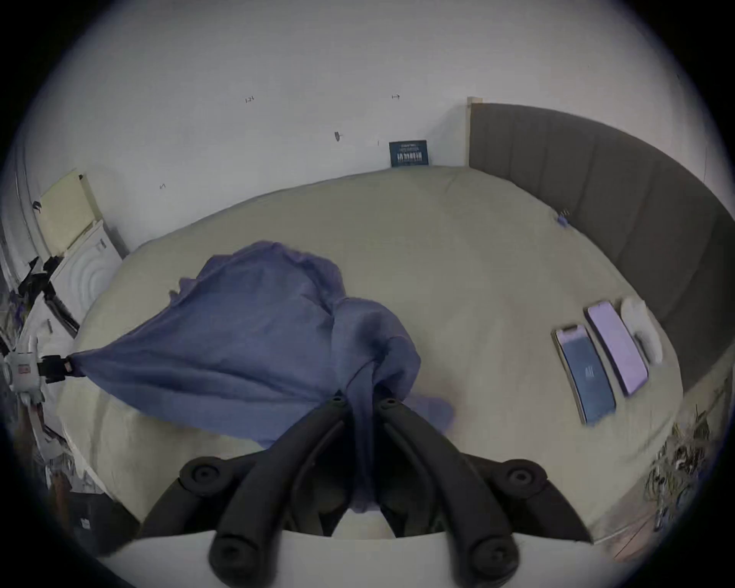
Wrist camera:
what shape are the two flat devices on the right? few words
Rectangular with rounded corners
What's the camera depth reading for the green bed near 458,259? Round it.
Close to 13 inches.
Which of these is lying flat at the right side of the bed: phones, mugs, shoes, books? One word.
Phones
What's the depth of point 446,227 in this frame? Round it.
Depth: 16 inches.
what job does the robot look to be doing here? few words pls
Handling or folding cloth
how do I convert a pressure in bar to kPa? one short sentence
Multiply the bar value by 100 to get kPa.
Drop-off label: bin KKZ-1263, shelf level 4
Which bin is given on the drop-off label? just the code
KKZ-1263
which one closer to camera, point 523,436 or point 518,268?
The closer one is point 523,436.
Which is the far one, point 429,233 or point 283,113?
The farther one is point 283,113.
